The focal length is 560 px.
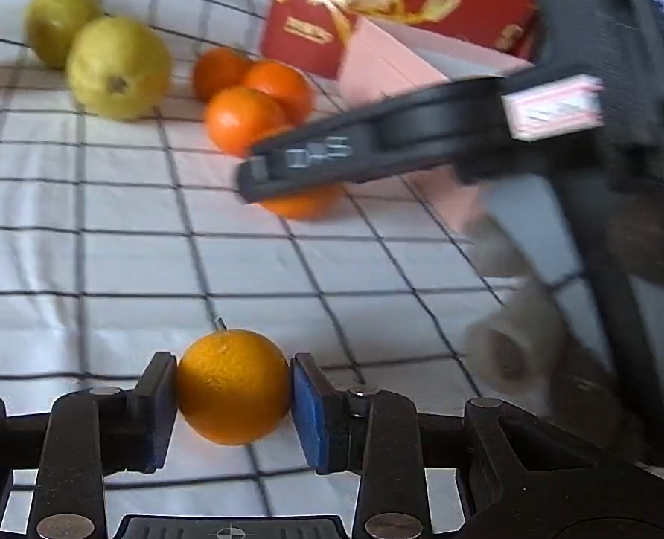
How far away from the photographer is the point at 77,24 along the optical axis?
31.0cm

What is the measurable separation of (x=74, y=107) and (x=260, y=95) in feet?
0.38

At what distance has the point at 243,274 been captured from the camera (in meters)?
0.22

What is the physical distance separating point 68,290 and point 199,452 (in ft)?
0.26

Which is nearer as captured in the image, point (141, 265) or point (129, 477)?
point (129, 477)

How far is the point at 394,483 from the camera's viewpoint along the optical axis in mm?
75

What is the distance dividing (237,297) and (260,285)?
1.3cm

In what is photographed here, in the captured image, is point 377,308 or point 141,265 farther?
point 377,308

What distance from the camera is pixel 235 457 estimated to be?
0.511ft

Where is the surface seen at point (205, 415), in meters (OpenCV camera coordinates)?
(-0.030, 0.036, 0.131)

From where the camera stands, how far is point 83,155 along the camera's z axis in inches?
10.11

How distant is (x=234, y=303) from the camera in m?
0.21

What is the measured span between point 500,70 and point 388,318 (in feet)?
1.12

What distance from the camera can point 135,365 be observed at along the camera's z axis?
0.556 feet

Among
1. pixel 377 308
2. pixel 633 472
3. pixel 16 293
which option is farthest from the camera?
pixel 377 308

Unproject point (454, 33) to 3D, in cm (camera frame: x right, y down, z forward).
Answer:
(11.3, -20.0, 44.5)

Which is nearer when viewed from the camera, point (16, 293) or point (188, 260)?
point (16, 293)

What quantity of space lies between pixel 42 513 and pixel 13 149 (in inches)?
9.46

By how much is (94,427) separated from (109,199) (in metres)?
0.17

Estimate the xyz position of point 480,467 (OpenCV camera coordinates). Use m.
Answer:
(0.025, 0.032, 0.084)

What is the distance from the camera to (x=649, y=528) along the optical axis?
0.198ft

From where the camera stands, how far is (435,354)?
0.723ft

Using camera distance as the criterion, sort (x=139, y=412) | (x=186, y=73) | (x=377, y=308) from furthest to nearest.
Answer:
(x=186, y=73)
(x=377, y=308)
(x=139, y=412)
